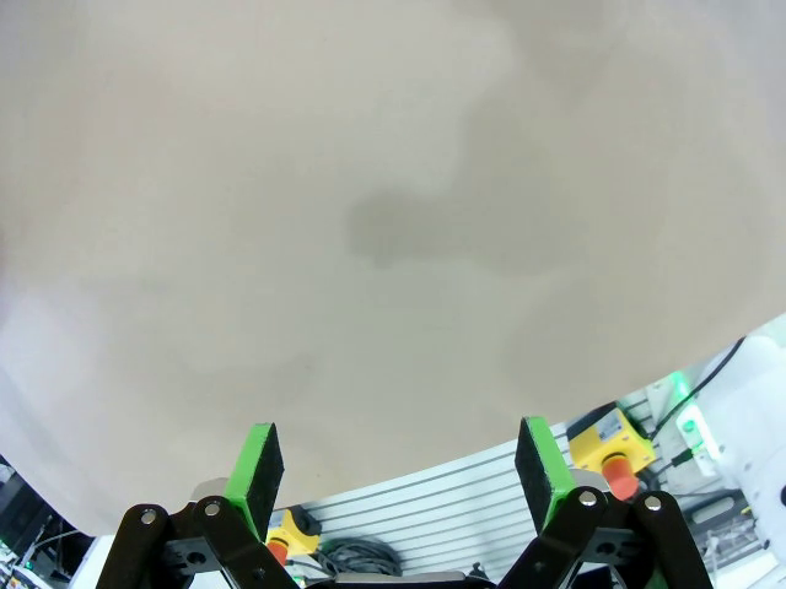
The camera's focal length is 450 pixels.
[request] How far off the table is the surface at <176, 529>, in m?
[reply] 0.200 m
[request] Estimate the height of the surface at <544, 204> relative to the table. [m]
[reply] 0.000 m
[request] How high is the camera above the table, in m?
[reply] 0.245 m
